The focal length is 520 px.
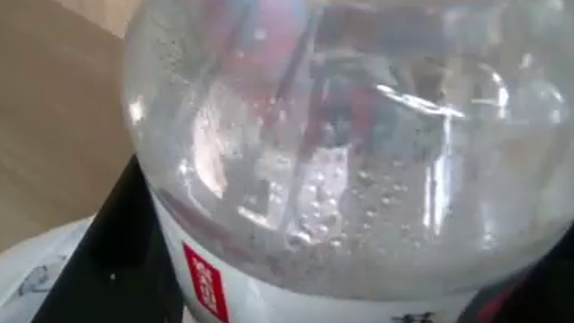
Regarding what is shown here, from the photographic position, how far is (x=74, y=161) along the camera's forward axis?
0.446 metres

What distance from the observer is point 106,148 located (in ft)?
1.514

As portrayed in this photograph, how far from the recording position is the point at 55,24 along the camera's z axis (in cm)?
52.6

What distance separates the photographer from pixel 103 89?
498 millimetres

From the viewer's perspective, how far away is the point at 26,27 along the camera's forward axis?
1.700 feet

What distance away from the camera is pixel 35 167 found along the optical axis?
433 millimetres

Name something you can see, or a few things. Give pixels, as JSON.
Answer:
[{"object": "bottle", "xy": [371, 152]}]

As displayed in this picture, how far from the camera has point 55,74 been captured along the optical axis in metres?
0.493
